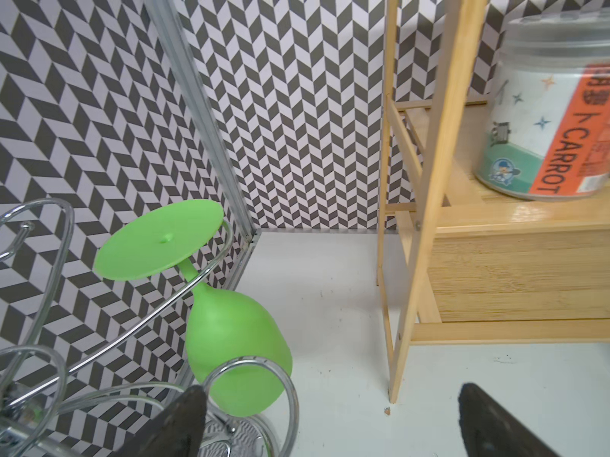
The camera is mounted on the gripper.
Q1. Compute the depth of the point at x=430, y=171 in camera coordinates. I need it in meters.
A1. approx. 0.139 m

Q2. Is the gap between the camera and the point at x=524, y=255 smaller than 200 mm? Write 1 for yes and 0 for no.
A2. 0

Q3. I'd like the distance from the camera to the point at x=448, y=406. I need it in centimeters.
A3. approx. 32.9 cm

